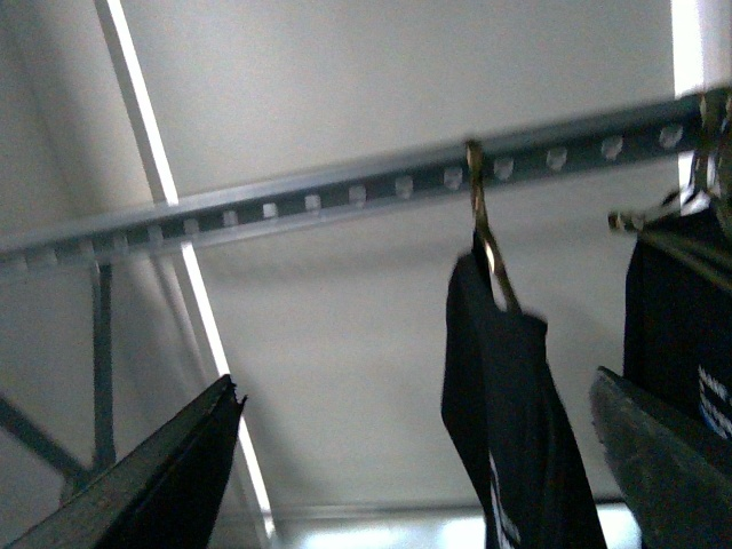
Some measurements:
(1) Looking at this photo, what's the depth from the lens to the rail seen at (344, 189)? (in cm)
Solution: 49.7 cm.
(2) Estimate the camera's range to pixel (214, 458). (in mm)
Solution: That's 86 mm.
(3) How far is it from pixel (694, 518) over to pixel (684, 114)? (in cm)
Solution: Estimated: 47.8 cm.
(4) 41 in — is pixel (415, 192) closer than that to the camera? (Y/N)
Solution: Y
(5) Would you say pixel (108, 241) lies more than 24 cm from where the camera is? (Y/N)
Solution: Y
